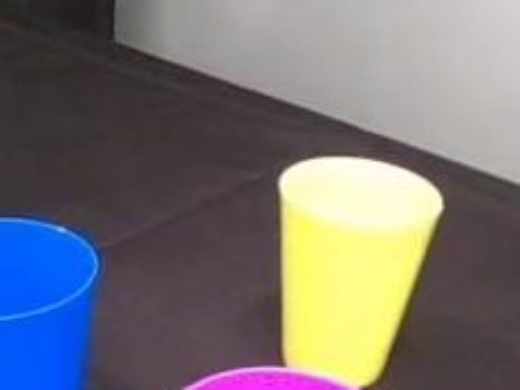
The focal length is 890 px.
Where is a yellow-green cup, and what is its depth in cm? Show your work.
Position in the image: (328, 296)
Opposite edges: (282, 247), (413, 287)
Size in pixels = sqrt((413 - 282)**2 + (287 - 247)**2) = 137 px
Physical size ~ 5.3 cm
Depth = focal length * physical size / size in pixels = 890 * 5.3 / 137 = 34.4 cm
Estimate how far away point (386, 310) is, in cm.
34.8
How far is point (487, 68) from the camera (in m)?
0.826
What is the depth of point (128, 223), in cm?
48.2
